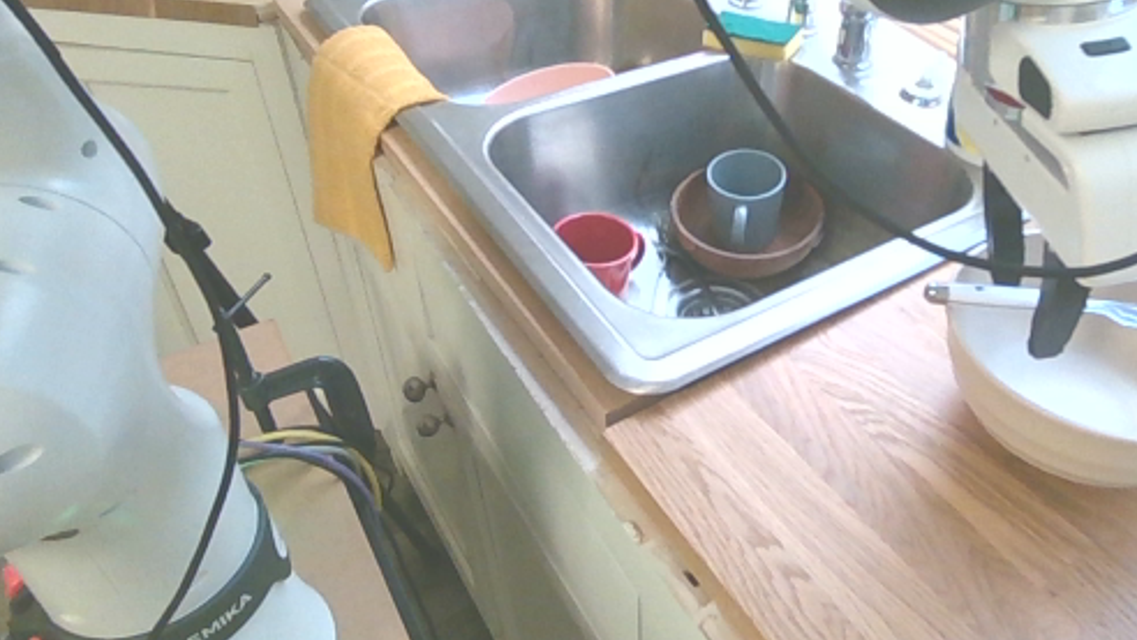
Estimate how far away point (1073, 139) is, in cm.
40.9
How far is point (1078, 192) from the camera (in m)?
0.41
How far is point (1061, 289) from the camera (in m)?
0.49
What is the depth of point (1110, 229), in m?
0.42
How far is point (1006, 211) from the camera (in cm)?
57.2
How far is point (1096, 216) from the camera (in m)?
0.41
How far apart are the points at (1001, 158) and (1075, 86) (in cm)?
12.1
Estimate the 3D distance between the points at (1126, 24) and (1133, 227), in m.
0.10
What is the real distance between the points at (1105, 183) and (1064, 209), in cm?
3.5
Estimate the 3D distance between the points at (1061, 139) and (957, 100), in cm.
17.7
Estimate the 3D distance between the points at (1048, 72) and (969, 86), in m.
0.15
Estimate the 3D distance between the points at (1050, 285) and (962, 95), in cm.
14.3
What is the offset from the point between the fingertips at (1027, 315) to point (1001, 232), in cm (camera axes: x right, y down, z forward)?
-1.1, -5.2, 1.2
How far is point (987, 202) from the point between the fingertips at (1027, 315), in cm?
7.5
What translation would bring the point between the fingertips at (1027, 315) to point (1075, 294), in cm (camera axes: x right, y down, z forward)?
-0.5, -1.9, -7.8
